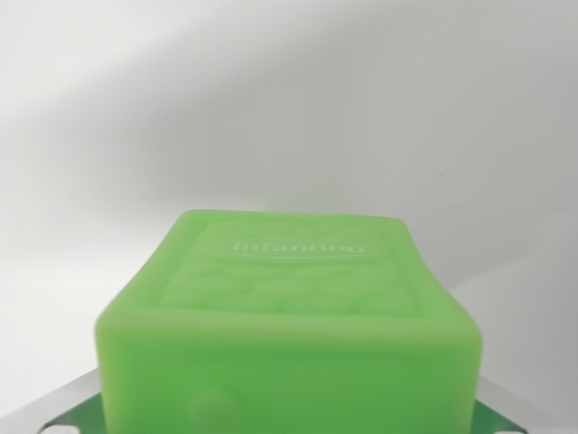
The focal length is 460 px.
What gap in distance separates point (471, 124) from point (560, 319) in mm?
74

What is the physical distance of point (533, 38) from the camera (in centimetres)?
12.9

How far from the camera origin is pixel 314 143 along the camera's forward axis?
0.138 meters

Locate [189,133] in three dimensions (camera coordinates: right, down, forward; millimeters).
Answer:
(-32, -26, 138)

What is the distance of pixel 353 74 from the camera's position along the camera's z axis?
13.2cm

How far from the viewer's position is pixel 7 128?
5.43 inches

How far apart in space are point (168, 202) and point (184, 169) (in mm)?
12

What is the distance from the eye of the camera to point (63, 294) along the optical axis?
15.4cm

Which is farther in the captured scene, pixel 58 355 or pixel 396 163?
pixel 58 355

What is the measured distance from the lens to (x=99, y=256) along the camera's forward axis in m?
0.150

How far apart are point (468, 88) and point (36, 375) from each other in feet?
0.566

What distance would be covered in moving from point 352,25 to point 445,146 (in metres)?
0.045

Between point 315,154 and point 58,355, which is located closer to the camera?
point 315,154

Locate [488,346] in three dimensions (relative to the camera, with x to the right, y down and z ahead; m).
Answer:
(0.066, 0.044, 0.157)

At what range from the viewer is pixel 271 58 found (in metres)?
0.131

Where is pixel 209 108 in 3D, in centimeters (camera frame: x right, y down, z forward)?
(-2.6, -3.2, 13.6)

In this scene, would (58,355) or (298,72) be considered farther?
(58,355)

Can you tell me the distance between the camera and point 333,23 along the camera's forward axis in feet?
0.421

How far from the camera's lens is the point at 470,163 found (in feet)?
0.457

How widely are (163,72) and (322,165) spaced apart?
5.4 centimetres

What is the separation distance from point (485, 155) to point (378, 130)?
33mm
